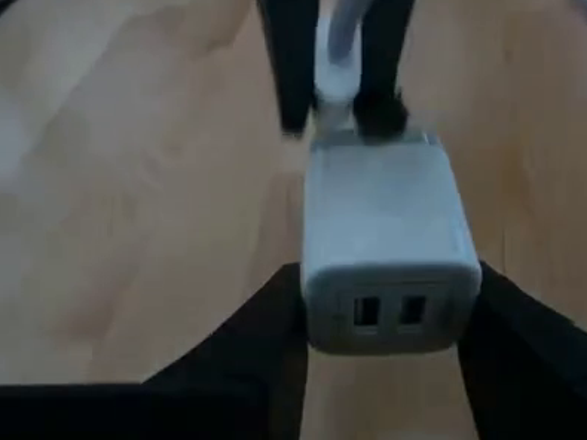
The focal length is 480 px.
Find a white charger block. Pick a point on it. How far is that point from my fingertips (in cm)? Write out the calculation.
Where the fingertips would meet: pixel (381, 282), depth ≈ 10.9 cm
White charger block: pixel (391, 271), depth ≈ 7.5 cm
Ahead = object depth − fingertip depth = 7.5 − 10.9 = -3.4 cm
Right of the fingertips ≈ -0.2 cm
Down from the fingertips ≈ -0.8 cm
Distance = √(ahead² + right² + down²) = √((-3.4)² + (-0.2)² + (-0.8)²) = 3.5 cm
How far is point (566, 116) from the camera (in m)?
0.167
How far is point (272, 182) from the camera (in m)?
0.176
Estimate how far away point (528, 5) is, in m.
0.213
